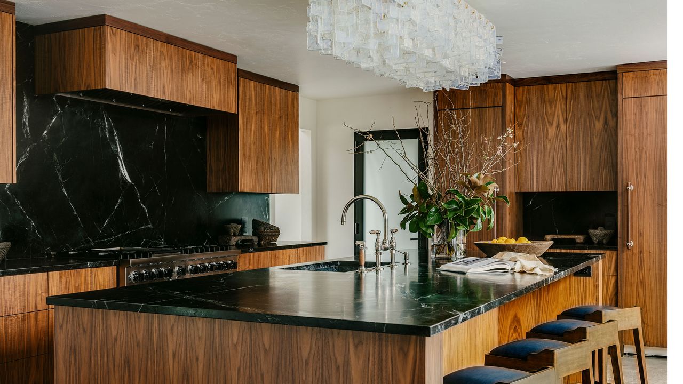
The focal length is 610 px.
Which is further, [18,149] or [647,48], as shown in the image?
[647,48]

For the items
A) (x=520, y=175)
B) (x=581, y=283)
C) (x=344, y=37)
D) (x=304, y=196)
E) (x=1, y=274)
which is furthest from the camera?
(x=304, y=196)

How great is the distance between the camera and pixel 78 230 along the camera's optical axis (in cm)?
426

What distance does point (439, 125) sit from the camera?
6.04 meters

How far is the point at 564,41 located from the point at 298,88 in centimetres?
272

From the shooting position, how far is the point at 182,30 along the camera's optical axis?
4242mm

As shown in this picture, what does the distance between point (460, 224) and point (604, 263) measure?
8.32 feet

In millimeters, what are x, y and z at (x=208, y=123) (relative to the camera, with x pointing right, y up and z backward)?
(-1217, 627, -5574)

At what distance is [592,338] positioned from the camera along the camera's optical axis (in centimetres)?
251

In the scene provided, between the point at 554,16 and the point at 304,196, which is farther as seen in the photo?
the point at 304,196

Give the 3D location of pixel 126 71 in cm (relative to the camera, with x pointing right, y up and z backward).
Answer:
(-140, 78, -397)

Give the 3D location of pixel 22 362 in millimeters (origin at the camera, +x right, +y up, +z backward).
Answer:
(-1770, -945, -3381)

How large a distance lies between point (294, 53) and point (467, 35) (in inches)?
80.5

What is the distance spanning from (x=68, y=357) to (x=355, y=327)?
1166mm

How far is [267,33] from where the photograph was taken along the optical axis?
4.36 m

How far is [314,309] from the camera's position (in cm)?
184

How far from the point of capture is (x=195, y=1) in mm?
3641

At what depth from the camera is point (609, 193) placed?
5926 mm

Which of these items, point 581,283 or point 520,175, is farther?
point 520,175

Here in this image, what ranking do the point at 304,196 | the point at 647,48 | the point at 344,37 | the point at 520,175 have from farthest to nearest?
the point at 304,196 → the point at 520,175 → the point at 647,48 → the point at 344,37

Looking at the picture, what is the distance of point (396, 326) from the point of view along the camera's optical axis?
160 centimetres

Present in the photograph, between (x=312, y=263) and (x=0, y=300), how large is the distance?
1670 millimetres

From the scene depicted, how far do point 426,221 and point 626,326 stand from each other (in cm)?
119
